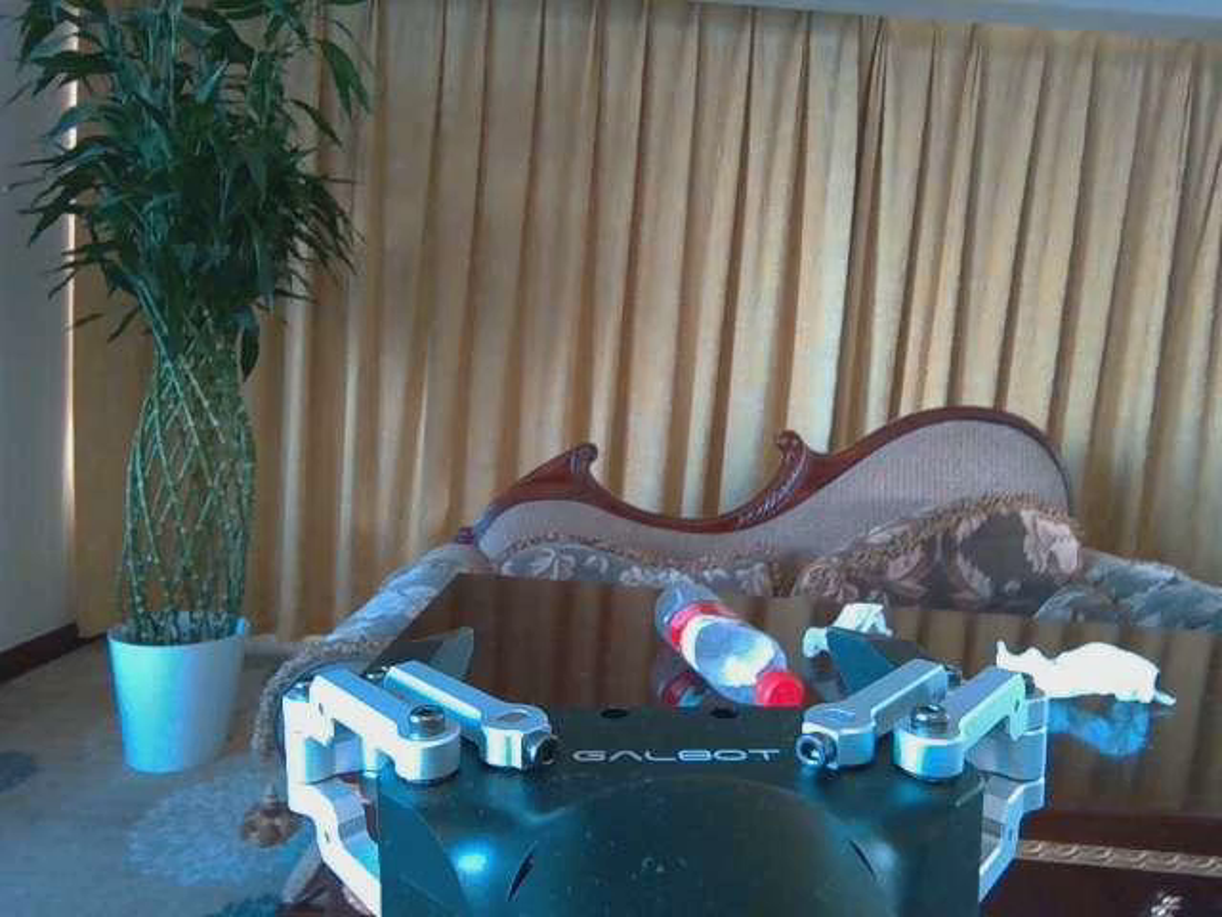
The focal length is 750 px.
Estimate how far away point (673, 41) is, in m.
2.495
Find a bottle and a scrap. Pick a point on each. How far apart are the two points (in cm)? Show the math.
Bottle: at (724, 650), depth ≈ 59.9 cm
Scrap: at (1089, 671), depth ≈ 65.2 cm
Offset across the image ≈ 32.9 cm
Depth offset = 65.2 - 59.9 = 5.3 cm
Distance = √(offset across the image² + depth offset²) = √(32.9² + 5.3²) = 33.3 cm
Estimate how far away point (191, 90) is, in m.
1.903
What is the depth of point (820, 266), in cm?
253.7
